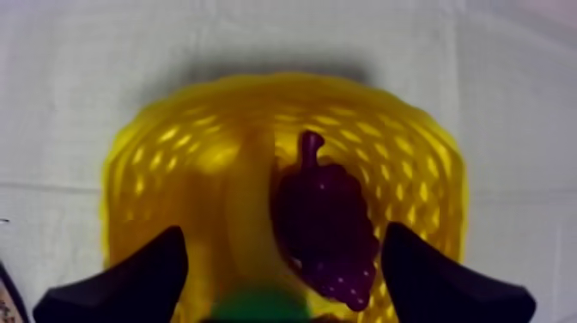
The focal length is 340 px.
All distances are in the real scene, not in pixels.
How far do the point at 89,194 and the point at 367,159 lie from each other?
0.679 feet

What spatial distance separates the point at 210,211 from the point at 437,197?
14.0cm

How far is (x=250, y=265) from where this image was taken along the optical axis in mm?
212

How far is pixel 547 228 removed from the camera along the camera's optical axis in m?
0.287

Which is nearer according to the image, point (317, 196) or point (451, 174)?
point (451, 174)

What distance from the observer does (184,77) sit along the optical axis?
0.764 feet

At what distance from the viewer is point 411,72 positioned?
26.0 cm

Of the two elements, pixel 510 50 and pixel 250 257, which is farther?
pixel 510 50

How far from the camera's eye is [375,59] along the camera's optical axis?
0.837ft

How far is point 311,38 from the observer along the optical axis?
0.247 meters

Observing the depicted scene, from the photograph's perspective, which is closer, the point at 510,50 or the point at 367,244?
the point at 367,244

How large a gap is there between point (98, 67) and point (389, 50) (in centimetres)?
23.6

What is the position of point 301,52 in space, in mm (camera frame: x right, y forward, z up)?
(3, 246, 84)

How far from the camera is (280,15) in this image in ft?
0.799

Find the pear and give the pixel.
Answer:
[258, 308]

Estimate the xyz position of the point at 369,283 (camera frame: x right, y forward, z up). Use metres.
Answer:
(0.048, 0.211, -0.081)

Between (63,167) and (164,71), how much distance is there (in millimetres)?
113

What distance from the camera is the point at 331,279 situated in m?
0.205
